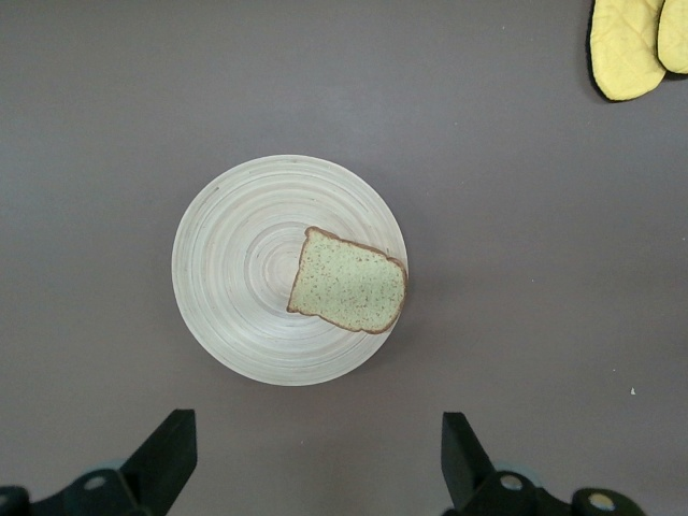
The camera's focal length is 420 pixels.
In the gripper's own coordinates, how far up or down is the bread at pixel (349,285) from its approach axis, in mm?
Up: 2 mm.
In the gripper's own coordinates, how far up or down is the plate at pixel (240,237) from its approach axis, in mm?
Up: 62 mm.
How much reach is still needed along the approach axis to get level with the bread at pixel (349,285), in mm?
359 mm.
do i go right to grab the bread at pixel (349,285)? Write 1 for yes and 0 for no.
1
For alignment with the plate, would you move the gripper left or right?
Left.
